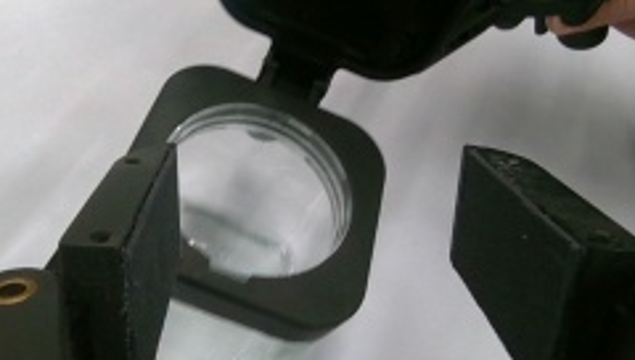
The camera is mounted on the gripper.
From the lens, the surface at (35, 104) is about 241 millimetres away.
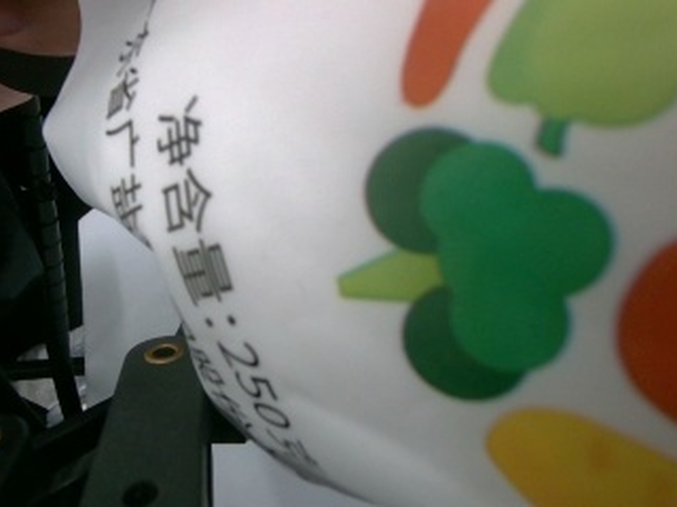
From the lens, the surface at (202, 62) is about 59 millimetres away.
